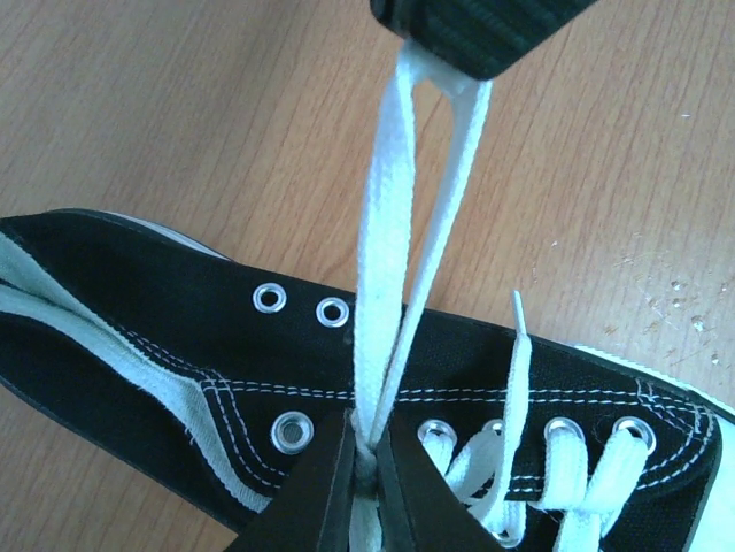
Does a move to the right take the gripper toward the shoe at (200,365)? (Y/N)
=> N
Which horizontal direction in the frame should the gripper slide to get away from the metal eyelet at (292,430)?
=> Right
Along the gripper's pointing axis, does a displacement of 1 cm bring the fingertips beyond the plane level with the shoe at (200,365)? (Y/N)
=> N
